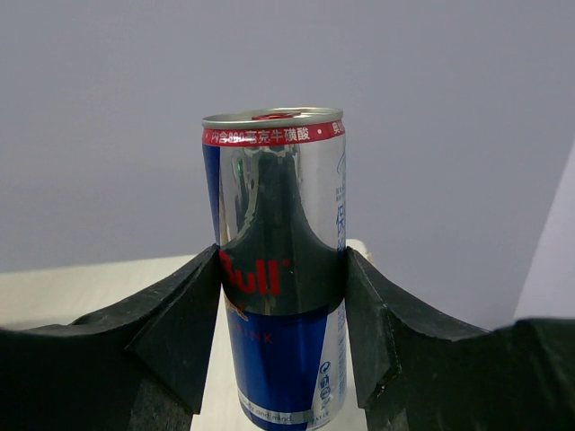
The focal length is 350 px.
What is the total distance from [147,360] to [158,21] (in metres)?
0.372

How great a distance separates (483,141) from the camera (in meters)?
0.455

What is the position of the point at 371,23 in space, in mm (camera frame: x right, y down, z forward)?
(82, -202, 374)

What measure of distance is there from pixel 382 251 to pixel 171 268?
0.312m

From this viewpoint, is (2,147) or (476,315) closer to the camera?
(2,147)

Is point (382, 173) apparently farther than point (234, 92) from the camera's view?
Yes

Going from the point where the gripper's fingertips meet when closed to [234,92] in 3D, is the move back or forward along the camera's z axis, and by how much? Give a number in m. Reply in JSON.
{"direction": "forward", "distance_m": 0.244}

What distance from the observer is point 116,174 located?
0.422 metres

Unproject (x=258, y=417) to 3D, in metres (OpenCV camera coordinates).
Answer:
(-0.015, 0.086, 0.148)

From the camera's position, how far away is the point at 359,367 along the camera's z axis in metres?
0.107

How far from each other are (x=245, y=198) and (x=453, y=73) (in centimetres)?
38.9

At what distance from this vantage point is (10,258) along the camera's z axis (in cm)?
46.2

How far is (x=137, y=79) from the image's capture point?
1.231 feet

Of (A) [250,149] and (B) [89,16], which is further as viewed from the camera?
(B) [89,16]

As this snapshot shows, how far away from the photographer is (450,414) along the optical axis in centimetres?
5.2

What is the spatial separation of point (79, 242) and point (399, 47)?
463 mm

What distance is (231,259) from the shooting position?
0.125 meters

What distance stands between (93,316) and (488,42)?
465mm

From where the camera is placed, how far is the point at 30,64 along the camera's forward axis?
358mm

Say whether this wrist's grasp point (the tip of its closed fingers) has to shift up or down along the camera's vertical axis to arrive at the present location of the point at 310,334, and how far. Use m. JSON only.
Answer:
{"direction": "down", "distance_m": 0.027}

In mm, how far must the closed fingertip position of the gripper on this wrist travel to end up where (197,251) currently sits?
365

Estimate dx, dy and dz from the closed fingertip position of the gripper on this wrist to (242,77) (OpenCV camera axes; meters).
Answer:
(-0.052, -0.168, 0.237)

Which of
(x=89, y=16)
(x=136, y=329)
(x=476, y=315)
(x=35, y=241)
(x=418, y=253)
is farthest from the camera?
(x=476, y=315)

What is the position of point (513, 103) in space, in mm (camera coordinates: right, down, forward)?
(271, -136, 434)

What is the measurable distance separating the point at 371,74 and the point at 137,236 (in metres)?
0.357

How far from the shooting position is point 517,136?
45.7 centimetres

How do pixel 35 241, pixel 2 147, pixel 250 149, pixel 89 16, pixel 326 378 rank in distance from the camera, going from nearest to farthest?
pixel 250 149
pixel 326 378
pixel 89 16
pixel 2 147
pixel 35 241
